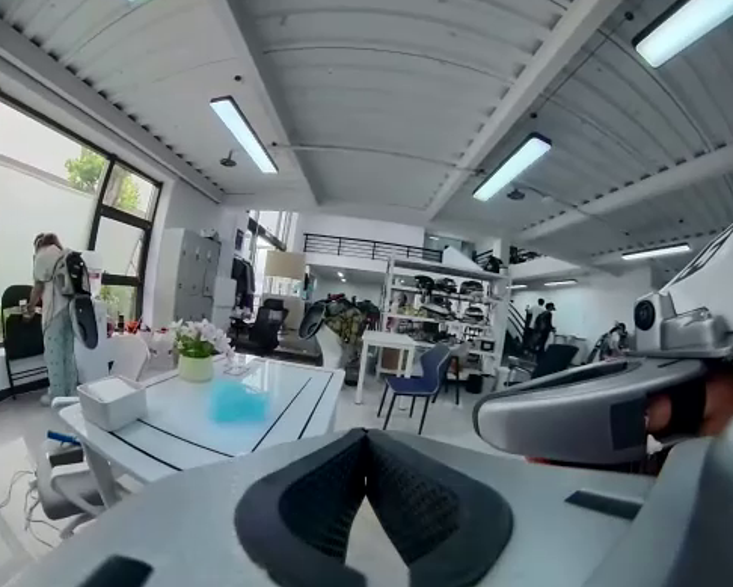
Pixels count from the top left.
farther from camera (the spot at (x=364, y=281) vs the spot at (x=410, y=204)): the spot at (x=364, y=281)
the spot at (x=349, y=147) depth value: 2.50 m
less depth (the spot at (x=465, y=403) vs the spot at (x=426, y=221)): the spot at (x=465, y=403)
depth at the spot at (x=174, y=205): 2.76 m
